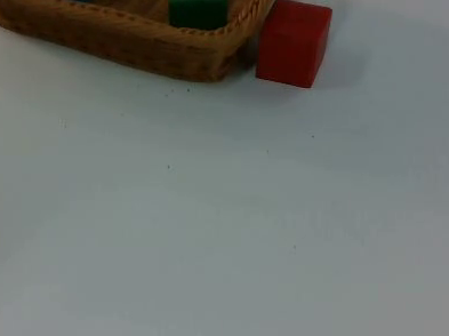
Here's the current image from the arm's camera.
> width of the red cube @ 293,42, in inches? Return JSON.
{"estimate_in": 2.0}
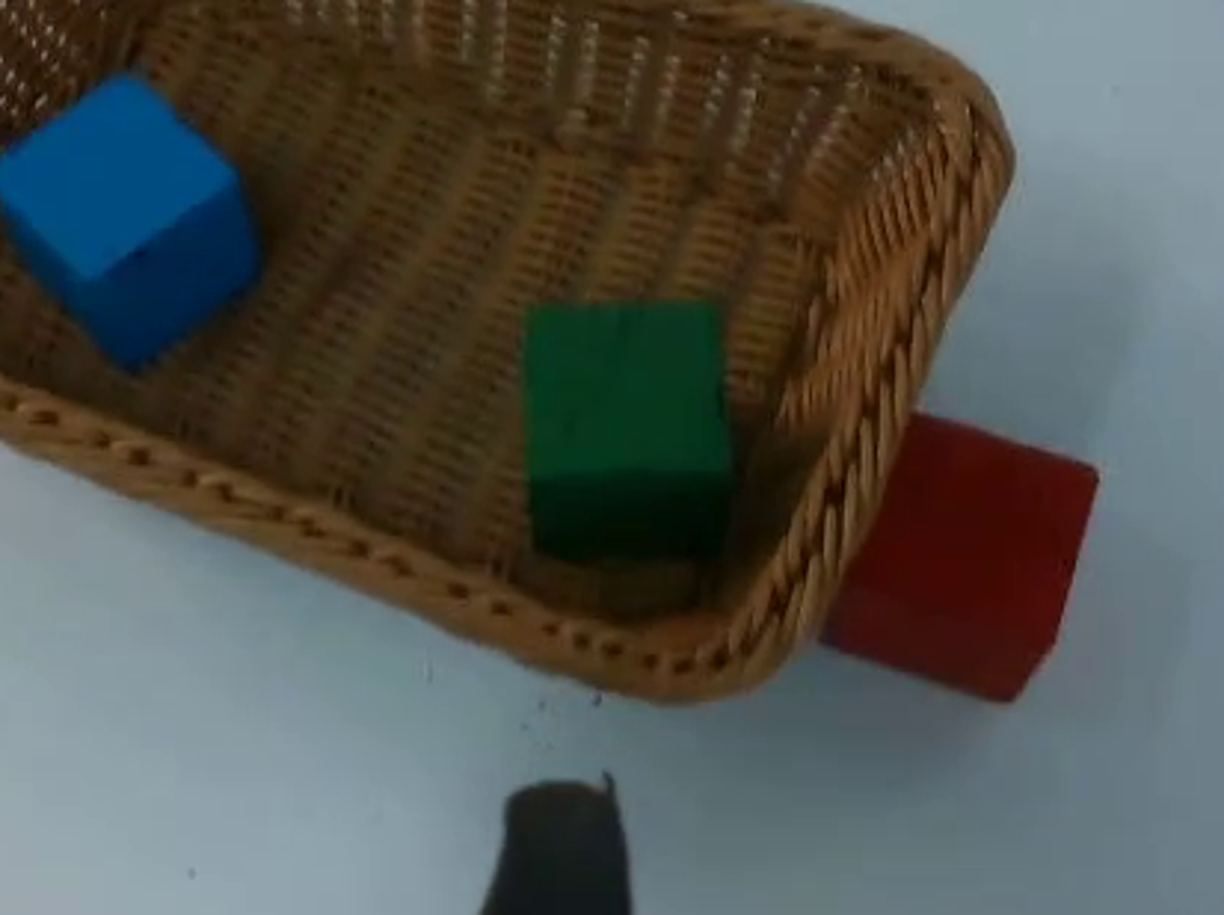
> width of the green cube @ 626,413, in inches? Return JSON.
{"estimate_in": 1.9}
